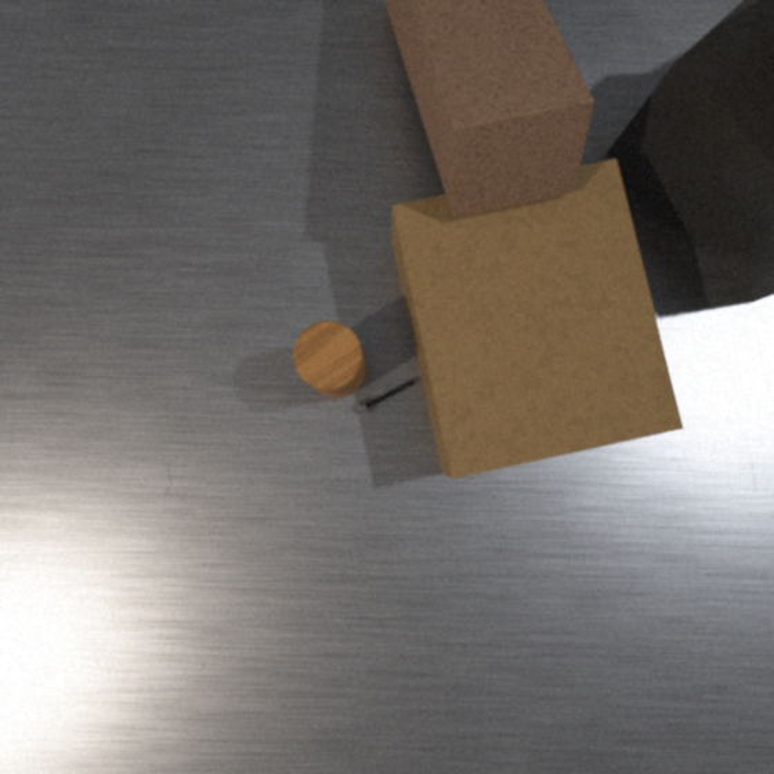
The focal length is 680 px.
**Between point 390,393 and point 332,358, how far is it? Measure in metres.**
0.048

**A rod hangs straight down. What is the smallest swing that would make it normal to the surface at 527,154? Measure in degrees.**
67

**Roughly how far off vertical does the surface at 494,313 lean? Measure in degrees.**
90

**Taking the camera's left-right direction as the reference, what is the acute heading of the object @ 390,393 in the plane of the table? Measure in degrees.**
27

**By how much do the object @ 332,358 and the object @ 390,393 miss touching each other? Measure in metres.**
0.005

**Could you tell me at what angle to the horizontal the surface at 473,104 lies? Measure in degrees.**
23

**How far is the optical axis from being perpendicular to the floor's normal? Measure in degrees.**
85

